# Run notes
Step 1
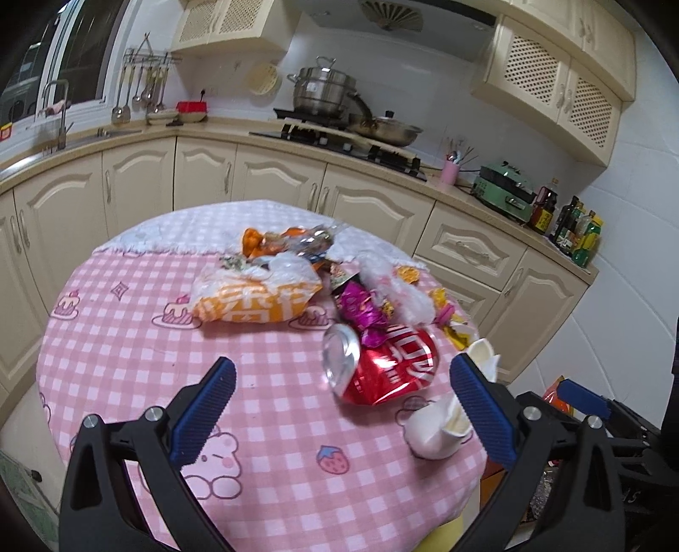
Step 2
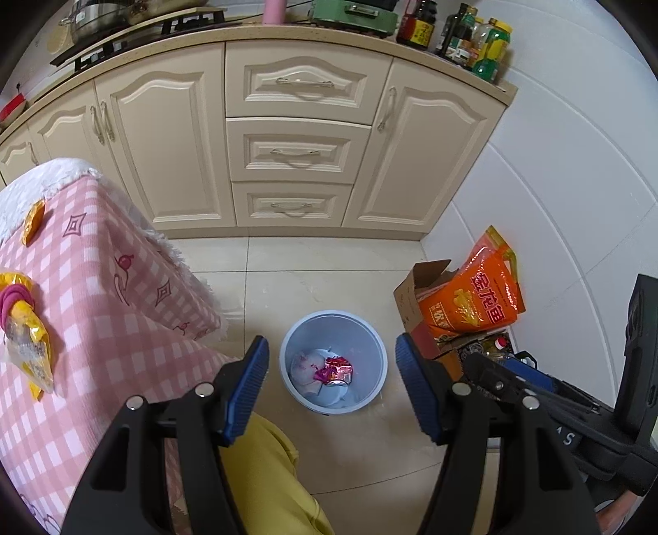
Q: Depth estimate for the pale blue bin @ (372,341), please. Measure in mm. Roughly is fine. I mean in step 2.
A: Around 608 mm.
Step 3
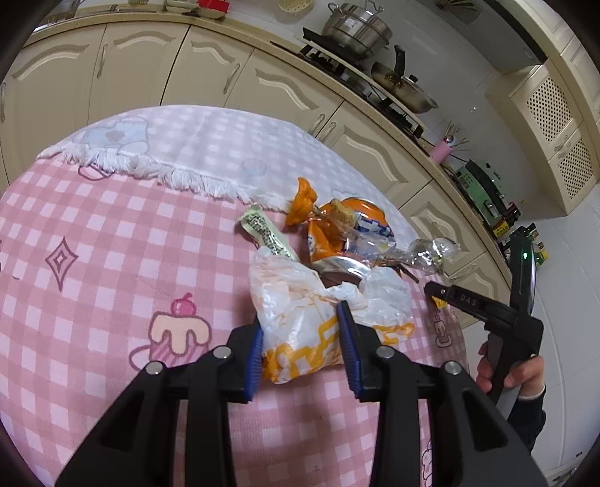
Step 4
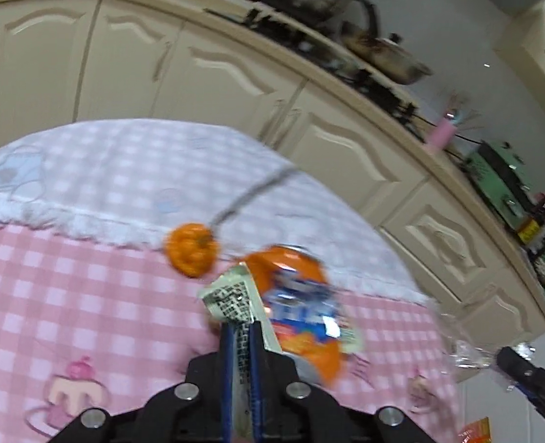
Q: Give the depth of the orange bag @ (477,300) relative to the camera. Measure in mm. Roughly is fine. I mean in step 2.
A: It's about 686 mm away.
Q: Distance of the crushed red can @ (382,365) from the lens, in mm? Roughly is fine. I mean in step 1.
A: Looks like 211 mm.
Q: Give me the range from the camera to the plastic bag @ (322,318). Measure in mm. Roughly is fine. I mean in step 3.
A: It's about 107 mm away.
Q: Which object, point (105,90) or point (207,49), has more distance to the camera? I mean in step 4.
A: Point (105,90) lies farther out.
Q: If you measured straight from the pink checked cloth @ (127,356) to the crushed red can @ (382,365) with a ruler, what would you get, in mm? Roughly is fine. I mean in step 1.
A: roughly 230 mm
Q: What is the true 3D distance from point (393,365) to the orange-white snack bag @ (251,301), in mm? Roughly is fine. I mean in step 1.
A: They're about 139 mm apart.
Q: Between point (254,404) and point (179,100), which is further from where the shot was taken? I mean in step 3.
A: The more distant is point (179,100).
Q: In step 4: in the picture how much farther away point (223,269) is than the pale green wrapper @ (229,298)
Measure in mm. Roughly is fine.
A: Estimated 99 mm.
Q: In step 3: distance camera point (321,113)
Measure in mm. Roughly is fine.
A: Its depth is about 699 mm.
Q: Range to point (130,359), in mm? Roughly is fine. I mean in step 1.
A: Its depth is about 169 mm.
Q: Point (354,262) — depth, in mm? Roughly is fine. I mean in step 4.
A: 325 mm or so.
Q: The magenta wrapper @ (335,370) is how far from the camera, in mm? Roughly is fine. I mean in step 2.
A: Approximately 736 mm.
